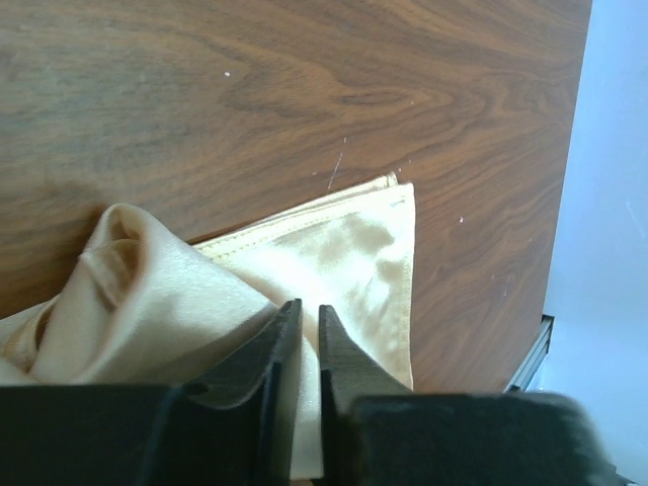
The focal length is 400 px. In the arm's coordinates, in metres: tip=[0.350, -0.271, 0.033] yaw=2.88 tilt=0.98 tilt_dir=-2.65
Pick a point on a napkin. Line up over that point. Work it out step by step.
Napkin: at (339, 254)
Where the gripper would land: (269, 296)
Offset right in the picture ≈ 0.045 m
Offset up in the picture ≈ 0.009 m
Picture right, in the arm's axes = (cos(yaw), sin(yaw)) = (cos(2.88), sin(2.88)) = (-0.966, 0.259)
Picture up, in the arm's axes = (-sin(yaw), cos(yaw)) = (-0.259, -0.966)
Move = offset right × picture right + offset up × picture up = 0.045 × (-0.966, 0.259) + 0.009 × (-0.259, -0.966) = (-0.046, 0.003) m
Goal = tip + move = (0.350, -0.271) + (-0.046, 0.003) = (0.304, -0.268) m
Length of the move = √((-0.046)² + 0.003²) = 0.046 m
Lined up already (within 0.02 m)? 0.046 ≥ 0.02, so no
